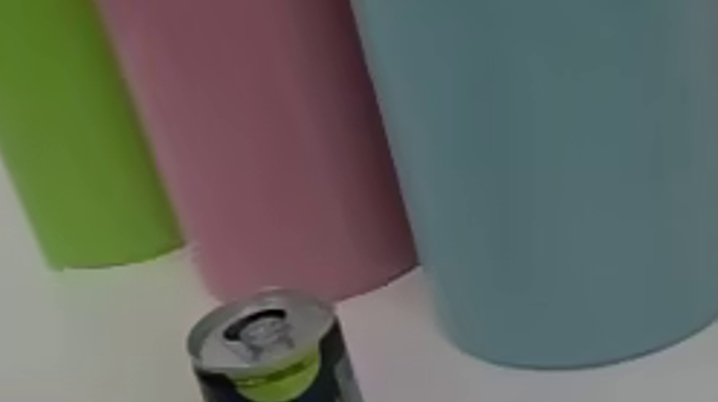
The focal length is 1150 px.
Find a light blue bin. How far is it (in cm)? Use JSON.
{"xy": [539, 47], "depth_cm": 43.7}
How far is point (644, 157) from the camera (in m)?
0.464
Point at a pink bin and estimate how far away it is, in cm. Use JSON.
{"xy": [230, 15], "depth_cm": 54.0}
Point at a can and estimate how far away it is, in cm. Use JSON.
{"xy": [285, 400], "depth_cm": 37.2}
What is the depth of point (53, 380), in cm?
60.9
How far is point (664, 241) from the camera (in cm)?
48.3
